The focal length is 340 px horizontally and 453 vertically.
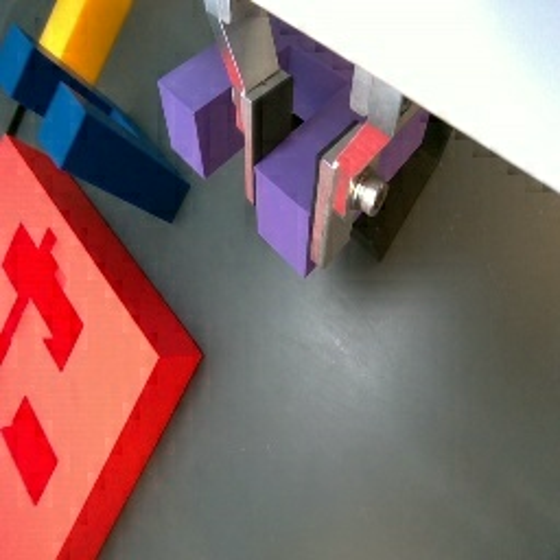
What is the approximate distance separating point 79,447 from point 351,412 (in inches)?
7.32

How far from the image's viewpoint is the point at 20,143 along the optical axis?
30.8cm

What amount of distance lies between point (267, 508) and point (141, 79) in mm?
299

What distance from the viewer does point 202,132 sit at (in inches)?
6.85

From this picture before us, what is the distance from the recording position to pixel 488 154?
0.672 ft

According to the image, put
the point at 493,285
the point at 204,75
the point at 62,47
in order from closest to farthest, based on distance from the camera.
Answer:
the point at 204,75 < the point at 493,285 < the point at 62,47

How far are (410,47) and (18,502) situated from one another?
32.5 centimetres

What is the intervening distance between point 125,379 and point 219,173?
0.14 meters

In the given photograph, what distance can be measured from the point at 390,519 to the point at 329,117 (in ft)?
0.58

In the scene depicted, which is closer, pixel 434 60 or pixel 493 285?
pixel 434 60

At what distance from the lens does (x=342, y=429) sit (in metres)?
0.22

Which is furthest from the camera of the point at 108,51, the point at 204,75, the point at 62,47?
the point at 108,51

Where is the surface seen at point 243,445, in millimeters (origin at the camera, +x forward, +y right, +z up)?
(246, -21, -88)

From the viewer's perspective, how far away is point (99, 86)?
34.2cm

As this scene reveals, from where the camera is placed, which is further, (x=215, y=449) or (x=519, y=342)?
(x=215, y=449)

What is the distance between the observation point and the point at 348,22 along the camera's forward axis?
0.07 meters

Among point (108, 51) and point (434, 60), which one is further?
point (108, 51)

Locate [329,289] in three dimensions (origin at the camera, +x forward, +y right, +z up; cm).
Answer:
(23.4, 3.8, -0.4)

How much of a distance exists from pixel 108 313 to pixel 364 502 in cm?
19.3

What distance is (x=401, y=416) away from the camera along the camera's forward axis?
0.687ft

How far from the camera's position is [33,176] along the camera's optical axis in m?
0.28

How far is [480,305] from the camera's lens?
0.20 m

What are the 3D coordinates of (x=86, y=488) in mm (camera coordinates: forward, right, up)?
(229, -126, -105)
